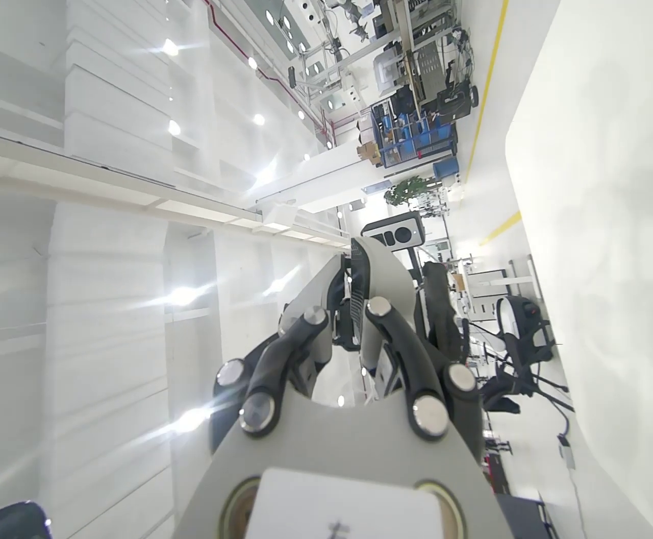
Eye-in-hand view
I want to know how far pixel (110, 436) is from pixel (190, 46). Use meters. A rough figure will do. 6.6
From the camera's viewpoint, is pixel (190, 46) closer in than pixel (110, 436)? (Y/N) N.
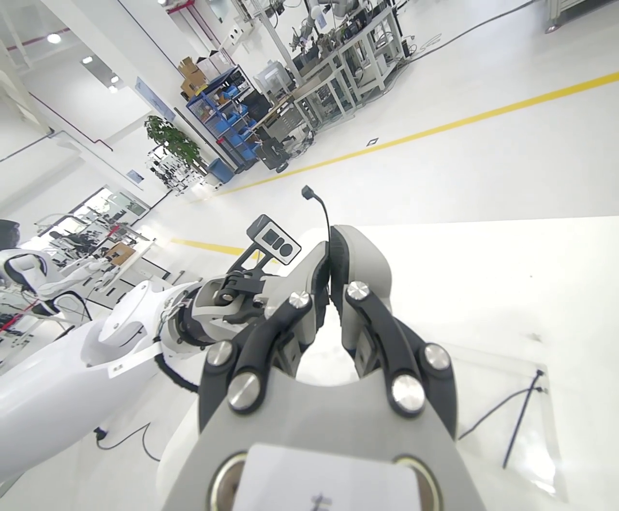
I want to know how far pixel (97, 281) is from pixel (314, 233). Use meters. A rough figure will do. 2.7
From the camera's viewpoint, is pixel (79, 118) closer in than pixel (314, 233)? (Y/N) N.
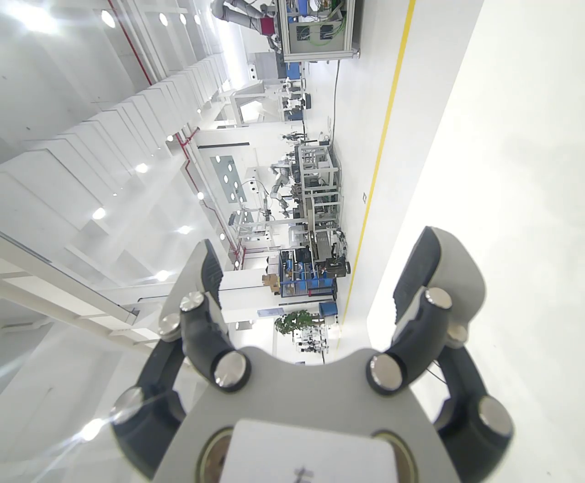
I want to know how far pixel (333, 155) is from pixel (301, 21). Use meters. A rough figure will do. 2.3
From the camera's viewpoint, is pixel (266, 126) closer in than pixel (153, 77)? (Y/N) N.
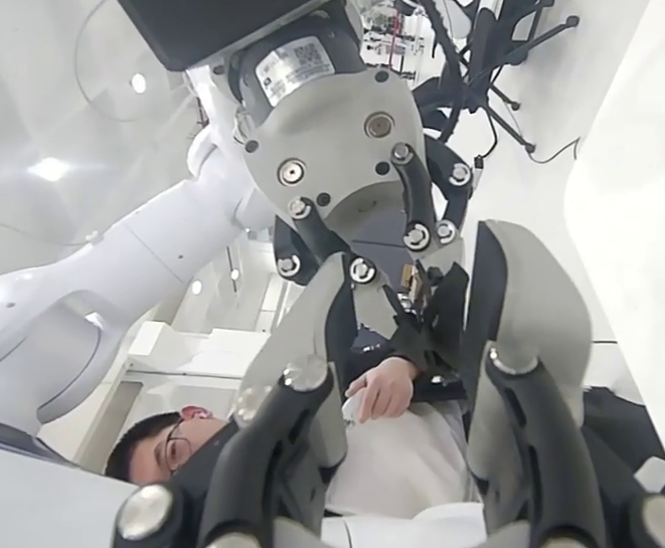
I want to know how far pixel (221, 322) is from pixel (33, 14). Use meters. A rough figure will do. 3.6
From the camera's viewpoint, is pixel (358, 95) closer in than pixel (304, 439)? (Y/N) N.
